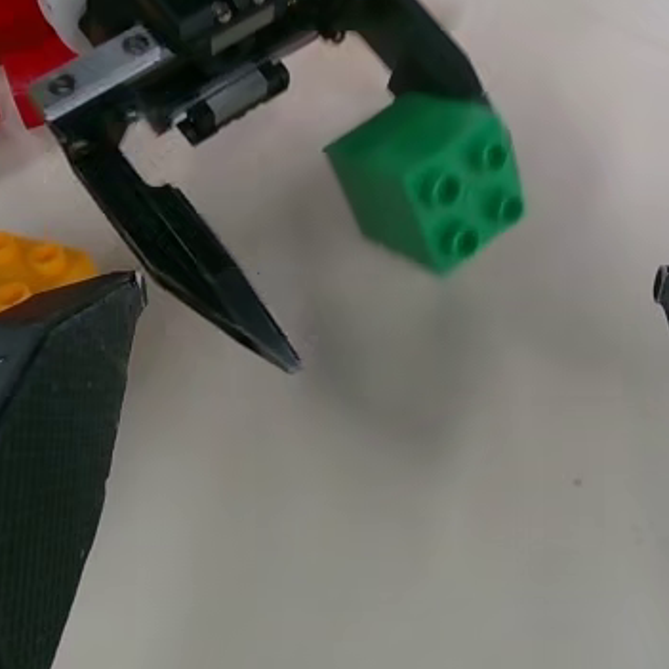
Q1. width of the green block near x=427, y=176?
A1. 4.6 centimetres

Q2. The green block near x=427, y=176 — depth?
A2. 17.8 centimetres

